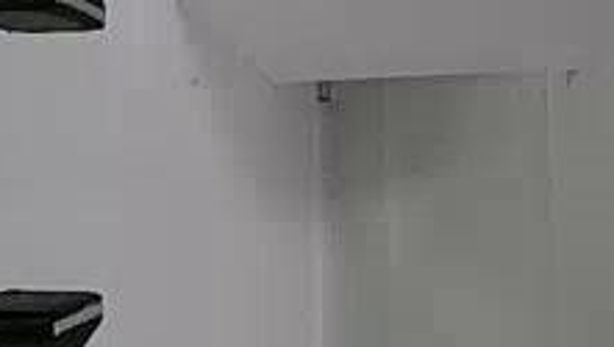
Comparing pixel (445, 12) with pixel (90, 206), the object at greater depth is pixel (445, 12).
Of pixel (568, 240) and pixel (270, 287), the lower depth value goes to pixel (270, 287).
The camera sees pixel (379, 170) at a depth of one hundred one centimetres.
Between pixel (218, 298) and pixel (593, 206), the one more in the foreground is pixel (218, 298).
